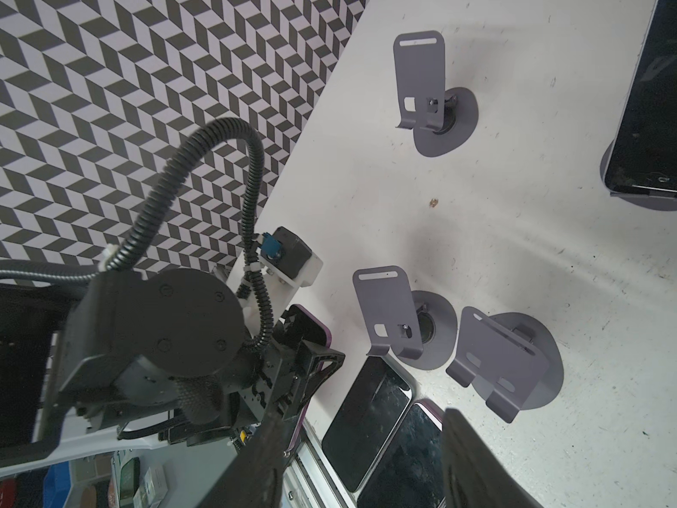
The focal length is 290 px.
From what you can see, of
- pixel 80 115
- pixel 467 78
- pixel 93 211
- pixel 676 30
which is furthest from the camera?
pixel 93 211

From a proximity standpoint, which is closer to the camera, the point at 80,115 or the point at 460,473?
the point at 460,473

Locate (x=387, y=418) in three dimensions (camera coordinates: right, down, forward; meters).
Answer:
(0.055, 0.172, 0.316)

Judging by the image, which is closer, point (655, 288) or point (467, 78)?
point (655, 288)

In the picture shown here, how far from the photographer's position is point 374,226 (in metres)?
0.394

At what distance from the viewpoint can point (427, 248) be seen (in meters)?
0.341

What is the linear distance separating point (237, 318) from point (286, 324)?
0.092m

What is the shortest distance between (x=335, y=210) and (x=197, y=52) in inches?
12.22

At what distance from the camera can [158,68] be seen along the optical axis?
0.431 meters

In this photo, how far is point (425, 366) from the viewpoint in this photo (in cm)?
31.0

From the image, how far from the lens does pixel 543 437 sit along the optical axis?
23.7cm

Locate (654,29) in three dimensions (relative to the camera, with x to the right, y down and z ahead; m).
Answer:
(0.179, -0.120, 0.166)

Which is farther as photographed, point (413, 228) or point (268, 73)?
point (268, 73)

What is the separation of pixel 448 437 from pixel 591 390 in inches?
9.59

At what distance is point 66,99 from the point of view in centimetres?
38.5

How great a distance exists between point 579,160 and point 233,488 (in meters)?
0.354

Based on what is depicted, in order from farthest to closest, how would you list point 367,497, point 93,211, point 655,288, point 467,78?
1. point 93,211
2. point 467,78
3. point 367,497
4. point 655,288

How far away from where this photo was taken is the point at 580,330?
0.242 meters

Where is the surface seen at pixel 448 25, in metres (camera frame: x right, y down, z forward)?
(0.151, -0.294, 0.407)

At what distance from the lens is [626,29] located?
0.917ft

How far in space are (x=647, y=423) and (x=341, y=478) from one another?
287 mm

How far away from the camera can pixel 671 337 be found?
210 millimetres

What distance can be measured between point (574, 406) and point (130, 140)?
0.617 meters
